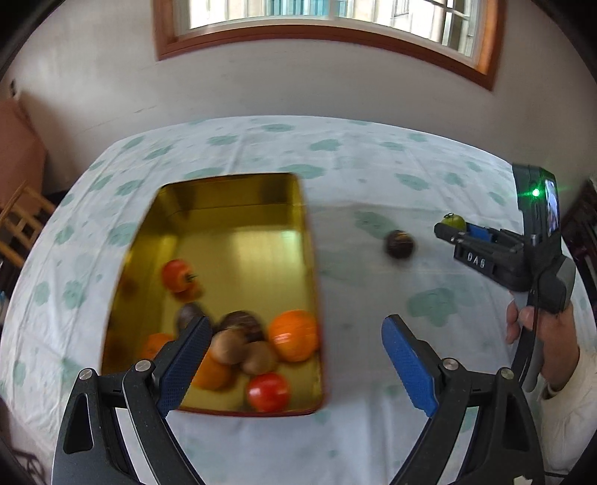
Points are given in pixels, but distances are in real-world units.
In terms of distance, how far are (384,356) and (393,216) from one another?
17.7cm

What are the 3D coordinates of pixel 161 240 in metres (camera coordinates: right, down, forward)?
(-0.159, -0.016, 0.235)

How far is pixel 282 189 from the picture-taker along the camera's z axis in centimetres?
25.9

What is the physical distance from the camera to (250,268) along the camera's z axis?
22.5 centimetres

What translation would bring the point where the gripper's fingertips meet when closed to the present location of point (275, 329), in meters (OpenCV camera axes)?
(-0.016, 0.021, 0.032)

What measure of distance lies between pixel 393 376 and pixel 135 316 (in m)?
0.240

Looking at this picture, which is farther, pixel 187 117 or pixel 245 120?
pixel 187 117

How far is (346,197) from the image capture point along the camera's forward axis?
29.5 centimetres

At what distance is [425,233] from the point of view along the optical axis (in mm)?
263

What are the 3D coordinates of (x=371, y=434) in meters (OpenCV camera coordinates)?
(0.059, 0.142, 0.133)

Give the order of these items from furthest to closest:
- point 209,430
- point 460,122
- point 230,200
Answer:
point 460,122, point 230,200, point 209,430

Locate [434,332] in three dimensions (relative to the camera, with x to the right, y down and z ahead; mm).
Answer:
(134, 77, 185)

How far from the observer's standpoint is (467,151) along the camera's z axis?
45.7cm

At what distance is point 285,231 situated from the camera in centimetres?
25.6

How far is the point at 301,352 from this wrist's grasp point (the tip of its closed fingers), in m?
0.041

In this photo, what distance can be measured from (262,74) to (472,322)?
1001mm

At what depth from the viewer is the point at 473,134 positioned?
749 millimetres

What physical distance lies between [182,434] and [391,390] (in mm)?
178

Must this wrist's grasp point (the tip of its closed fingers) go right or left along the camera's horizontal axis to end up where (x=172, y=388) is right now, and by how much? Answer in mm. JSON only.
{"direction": "left", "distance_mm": 45}

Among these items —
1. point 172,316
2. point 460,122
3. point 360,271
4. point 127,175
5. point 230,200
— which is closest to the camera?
point 172,316

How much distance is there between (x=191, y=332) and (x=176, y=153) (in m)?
0.415

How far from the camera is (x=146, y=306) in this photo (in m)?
0.191

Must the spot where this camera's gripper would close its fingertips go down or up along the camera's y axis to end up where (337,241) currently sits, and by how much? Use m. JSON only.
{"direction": "up", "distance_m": 0.049}

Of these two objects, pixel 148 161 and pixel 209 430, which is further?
pixel 148 161

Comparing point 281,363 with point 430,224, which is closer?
point 281,363

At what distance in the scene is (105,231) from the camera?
0.830ft

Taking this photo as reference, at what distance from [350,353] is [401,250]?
0.397 ft
